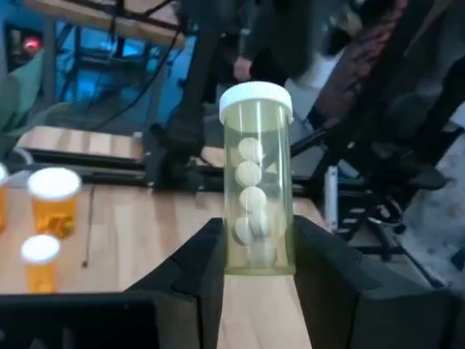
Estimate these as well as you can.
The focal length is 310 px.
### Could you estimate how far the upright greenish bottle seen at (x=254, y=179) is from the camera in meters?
0.100

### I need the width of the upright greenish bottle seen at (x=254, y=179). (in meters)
0.022

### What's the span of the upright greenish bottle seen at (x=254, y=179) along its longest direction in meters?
0.062

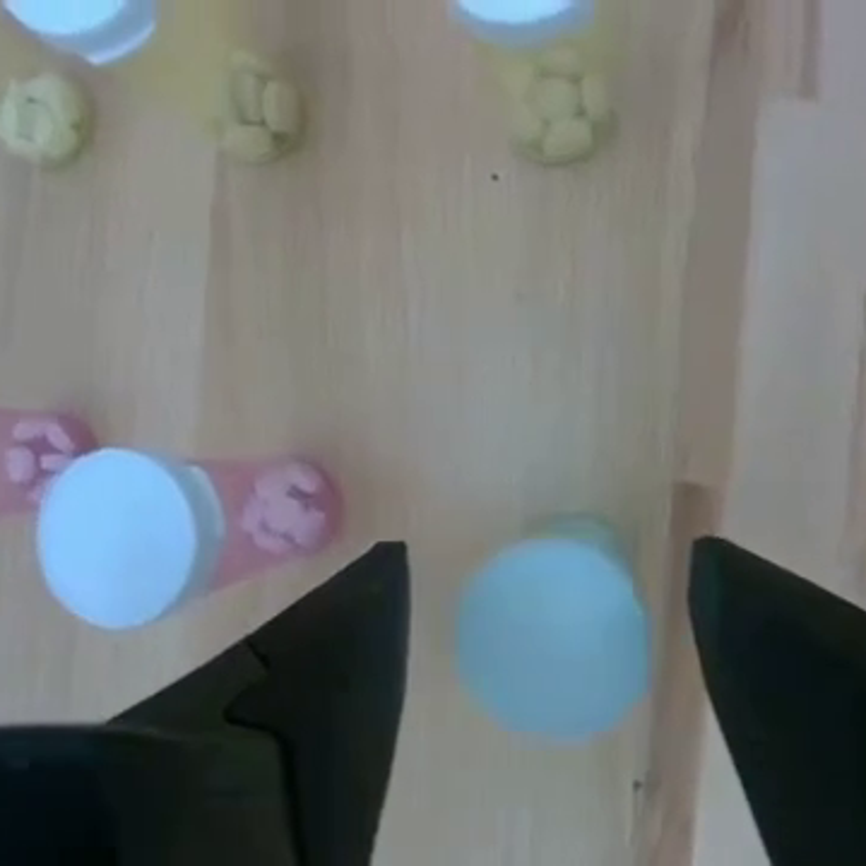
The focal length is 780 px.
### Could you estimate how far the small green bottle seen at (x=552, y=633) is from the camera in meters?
0.093

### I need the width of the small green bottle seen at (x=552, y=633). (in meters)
0.023

